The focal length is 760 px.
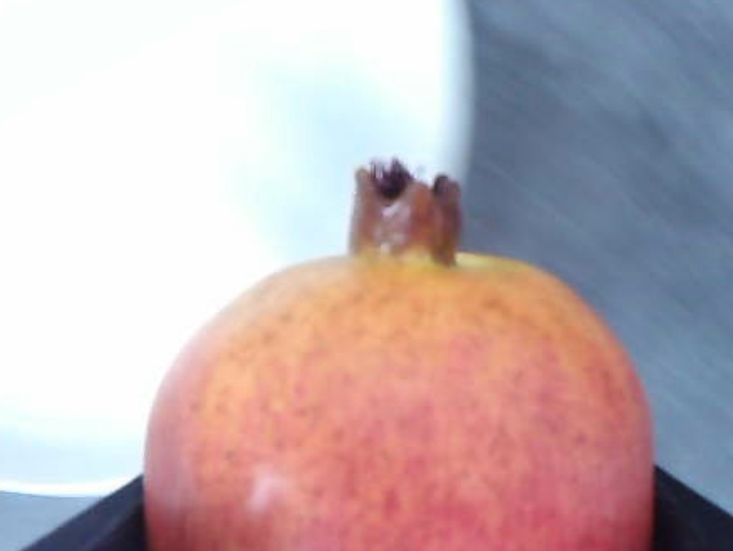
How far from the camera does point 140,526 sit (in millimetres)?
106

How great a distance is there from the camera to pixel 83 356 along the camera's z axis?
0.671ft

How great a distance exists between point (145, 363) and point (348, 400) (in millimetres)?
131

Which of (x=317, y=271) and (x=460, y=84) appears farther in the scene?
(x=460, y=84)

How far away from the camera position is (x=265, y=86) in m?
0.194

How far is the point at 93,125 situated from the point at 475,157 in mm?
98

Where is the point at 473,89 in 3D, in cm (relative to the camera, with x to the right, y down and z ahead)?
(2.8, -4.7, 19.6)

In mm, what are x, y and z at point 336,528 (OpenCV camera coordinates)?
(-3, 28, 82)

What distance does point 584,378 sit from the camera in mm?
93

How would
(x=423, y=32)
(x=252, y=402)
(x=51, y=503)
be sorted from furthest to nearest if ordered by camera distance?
1. (x=51, y=503)
2. (x=423, y=32)
3. (x=252, y=402)

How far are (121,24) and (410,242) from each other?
0.420 feet

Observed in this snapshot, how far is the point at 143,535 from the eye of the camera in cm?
10.6

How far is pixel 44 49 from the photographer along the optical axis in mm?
197

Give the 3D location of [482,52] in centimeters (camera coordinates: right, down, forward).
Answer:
(2.9, -5.6, 19.4)

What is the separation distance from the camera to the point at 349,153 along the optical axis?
19.2 centimetres

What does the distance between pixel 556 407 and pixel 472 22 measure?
13.2cm

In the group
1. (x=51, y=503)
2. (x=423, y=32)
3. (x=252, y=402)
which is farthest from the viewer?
(x=51, y=503)

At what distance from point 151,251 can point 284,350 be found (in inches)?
4.73

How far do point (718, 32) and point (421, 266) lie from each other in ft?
0.438

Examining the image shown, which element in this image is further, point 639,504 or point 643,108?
point 643,108

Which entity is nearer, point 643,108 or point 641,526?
point 641,526

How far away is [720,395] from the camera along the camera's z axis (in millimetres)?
202

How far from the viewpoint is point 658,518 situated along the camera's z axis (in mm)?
104
